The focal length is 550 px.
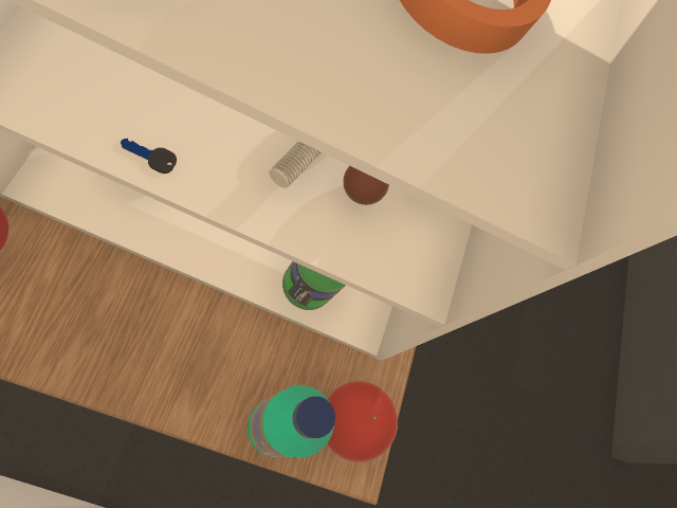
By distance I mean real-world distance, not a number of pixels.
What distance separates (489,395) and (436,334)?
121.6cm

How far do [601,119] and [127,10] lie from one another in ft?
0.94

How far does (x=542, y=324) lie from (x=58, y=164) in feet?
4.97

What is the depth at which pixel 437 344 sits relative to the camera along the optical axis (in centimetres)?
159.9

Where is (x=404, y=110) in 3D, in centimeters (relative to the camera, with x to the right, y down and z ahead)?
(3.7, -8.0, 31.1)

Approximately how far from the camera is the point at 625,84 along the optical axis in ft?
1.13

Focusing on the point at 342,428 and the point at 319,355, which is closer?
the point at 342,428

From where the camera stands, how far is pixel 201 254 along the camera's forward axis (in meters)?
0.58

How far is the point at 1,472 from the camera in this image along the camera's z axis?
120.0 centimetres

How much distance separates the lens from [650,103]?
1.016 ft

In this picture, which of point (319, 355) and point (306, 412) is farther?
point (319, 355)

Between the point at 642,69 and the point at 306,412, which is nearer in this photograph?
the point at 642,69

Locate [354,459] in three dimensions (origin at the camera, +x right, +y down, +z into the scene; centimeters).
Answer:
(1.5, 19.3, 51.9)

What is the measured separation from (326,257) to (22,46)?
11.19 inches

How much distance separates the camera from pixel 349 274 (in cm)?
44.4

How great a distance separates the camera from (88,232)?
0.56 metres

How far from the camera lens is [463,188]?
0.30 meters
